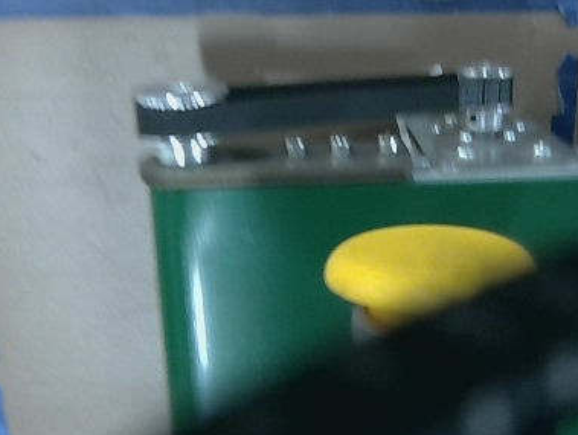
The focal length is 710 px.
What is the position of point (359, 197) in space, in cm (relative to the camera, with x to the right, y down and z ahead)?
(2.1, -0.6, 21.4)

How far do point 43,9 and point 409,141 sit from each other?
144mm

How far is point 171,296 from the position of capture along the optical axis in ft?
0.756

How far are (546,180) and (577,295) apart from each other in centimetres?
5.0

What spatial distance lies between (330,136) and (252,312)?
0.060 meters

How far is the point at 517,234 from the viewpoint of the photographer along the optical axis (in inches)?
8.60

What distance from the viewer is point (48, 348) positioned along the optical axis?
12.50 inches

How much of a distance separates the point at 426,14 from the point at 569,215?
3.85 inches

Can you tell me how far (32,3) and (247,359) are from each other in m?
0.150

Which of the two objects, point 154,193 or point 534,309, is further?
point 154,193

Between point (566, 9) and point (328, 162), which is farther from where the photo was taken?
point (566, 9)

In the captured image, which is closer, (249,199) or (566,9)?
(249,199)

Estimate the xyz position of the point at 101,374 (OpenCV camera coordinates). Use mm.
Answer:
(-80, 67, 322)

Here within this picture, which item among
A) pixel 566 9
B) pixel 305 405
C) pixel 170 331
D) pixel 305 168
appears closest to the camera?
pixel 305 405

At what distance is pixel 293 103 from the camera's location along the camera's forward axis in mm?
214

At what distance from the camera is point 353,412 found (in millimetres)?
149

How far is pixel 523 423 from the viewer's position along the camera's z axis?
134 mm

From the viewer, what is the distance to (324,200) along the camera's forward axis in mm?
214

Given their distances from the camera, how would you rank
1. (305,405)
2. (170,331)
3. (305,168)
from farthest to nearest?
(170,331), (305,168), (305,405)

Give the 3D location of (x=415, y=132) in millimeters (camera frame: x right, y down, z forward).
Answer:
(42, -28, 232)

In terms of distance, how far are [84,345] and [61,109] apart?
103mm

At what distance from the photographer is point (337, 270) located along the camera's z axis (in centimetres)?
18.7

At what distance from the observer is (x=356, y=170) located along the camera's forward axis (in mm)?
213
